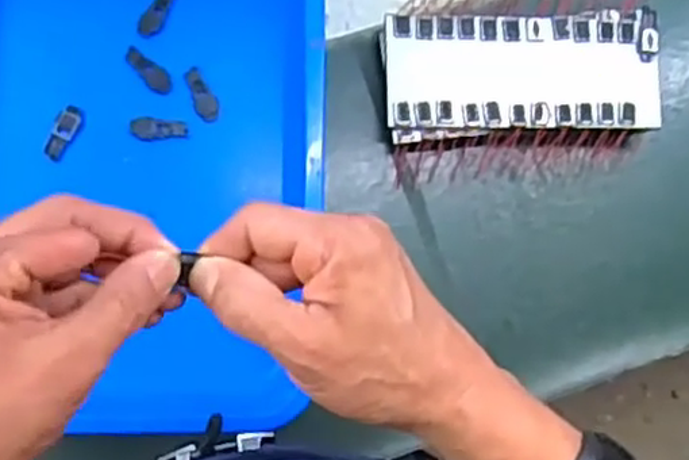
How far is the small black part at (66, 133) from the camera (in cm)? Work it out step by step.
Edges: (79, 108), (47, 157)
Physical size ≈ 4.0 cm
Apparent size = √((79 - 47)² + (157 - 108)²) = 59 px
Focal length ≈ 880 px
Distance from the camera = focal length · physical size / apparent size = 880 · 4.0 / 59 = 59.7 cm
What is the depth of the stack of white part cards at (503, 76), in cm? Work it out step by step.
Edges: (384, 80), (659, 71)
Physical size ≈ 20.0 cm
Apparent size = √((659 - 384)² + (80 - 71)²) = 275 px
Distance from the camera = focal length · physical size / apparent size = 880 · 20.0 / 275 = 64.0 cm
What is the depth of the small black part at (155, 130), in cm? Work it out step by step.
Edges: (129, 129), (188, 129)
Physical size ≈ 4.1 cm
Apparent size = 188 - 129 = 59 px
Distance from the camera = focal length · physical size / apparent size = 880 · 4.1 / 59 = 61.2 cm
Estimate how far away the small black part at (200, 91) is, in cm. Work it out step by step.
Edges: (189, 70), (214, 121)
Physical size ≈ 4.0 cm
Apparent size = √((214 - 189)² + (121 - 70)²) = 57 px
Distance from the camera = focal length · physical size / apparent size = 880 · 4.0 / 57 = 61.8 cm
